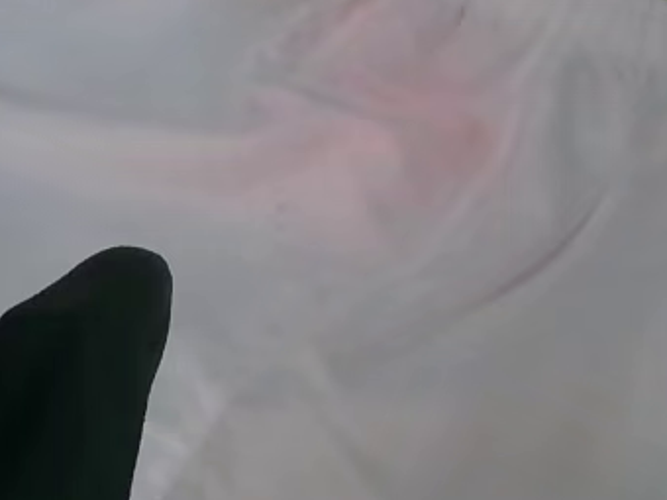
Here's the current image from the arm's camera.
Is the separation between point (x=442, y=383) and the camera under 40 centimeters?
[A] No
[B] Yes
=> B
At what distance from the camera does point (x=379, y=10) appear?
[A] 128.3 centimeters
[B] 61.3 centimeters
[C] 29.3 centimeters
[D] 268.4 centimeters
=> C
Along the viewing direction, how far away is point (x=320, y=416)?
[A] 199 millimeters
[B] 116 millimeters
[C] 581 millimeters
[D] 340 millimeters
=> A
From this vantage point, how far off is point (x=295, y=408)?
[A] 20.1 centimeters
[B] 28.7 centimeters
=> A
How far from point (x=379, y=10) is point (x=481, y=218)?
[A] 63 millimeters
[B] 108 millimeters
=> B
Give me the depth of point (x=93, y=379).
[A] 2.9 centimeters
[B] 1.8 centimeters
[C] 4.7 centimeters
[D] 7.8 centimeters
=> D
